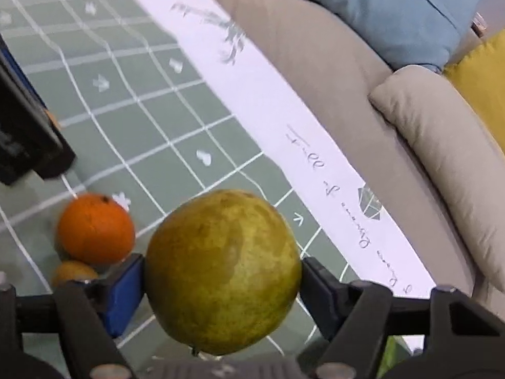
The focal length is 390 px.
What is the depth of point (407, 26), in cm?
83.1
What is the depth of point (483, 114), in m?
0.83
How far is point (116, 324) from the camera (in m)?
0.10
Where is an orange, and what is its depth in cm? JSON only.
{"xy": [95, 235], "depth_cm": 19.0}
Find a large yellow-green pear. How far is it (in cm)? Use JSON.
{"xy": [222, 272], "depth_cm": 11.5}
